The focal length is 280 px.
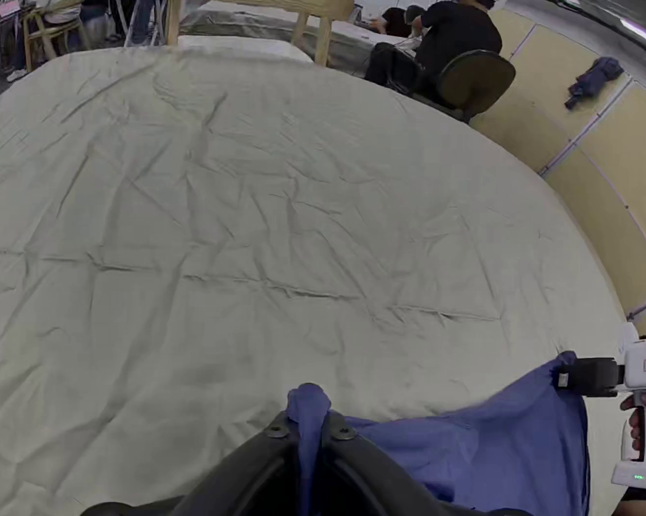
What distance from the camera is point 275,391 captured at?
18.0cm

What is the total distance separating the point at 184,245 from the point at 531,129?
216.9 cm

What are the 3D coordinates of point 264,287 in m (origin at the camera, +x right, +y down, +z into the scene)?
(-0.049, 0.024, 0.226)

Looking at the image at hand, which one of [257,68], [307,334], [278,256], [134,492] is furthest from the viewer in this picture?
[257,68]

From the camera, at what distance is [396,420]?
18.1cm

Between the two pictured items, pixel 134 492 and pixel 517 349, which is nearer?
pixel 134 492

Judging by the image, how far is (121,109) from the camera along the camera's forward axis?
12.42 inches

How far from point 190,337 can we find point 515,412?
1.051 feet

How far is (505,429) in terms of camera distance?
203 mm

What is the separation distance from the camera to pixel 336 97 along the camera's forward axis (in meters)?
0.533

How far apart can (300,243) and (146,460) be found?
0.732ft

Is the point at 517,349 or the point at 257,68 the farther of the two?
the point at 257,68

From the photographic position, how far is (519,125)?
1.536 metres

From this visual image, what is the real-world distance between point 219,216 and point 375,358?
7.61 inches

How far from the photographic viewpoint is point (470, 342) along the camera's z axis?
0.882ft

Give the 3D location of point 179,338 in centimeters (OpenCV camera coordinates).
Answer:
(-10.5, 5.7, 17.9)

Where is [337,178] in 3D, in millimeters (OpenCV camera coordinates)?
(19, -102, 349)

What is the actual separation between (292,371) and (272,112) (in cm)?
38.9

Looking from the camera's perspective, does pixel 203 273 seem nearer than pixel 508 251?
Yes

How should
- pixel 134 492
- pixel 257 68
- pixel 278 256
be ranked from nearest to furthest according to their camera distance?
pixel 134 492, pixel 278 256, pixel 257 68

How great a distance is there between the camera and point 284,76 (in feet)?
1.750

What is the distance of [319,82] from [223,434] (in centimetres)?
67.6

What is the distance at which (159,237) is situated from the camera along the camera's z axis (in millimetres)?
220
